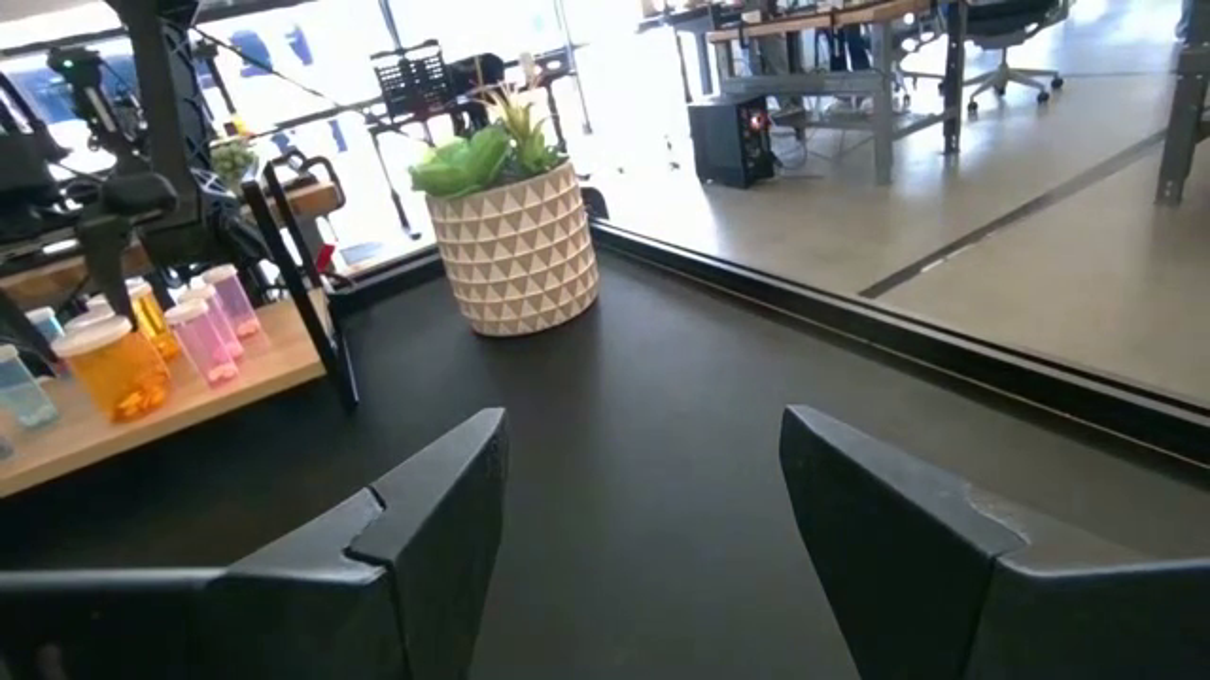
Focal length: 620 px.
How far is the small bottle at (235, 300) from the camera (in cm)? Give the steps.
Physical size ≈ 6.3 cm
Edge pixels: (216, 269), (256, 333)
Apparent size = √((256 - 216)² + (333 - 269)²) = 75 px
Depth = focal length · physical size / apparent size = 620 · 6.3 / 75 = 52.1 cm
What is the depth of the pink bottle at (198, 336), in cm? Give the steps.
Physical size ≈ 6.4 cm
Edge pixels: (181, 303), (221, 382)
Apparent size = √((221 - 181)² + (382 - 303)²) = 89 px
Depth = focal length · physical size / apparent size = 620 · 6.4 / 89 = 44.6 cm
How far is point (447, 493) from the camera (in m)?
0.074
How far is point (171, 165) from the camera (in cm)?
56.1
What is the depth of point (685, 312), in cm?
50.1
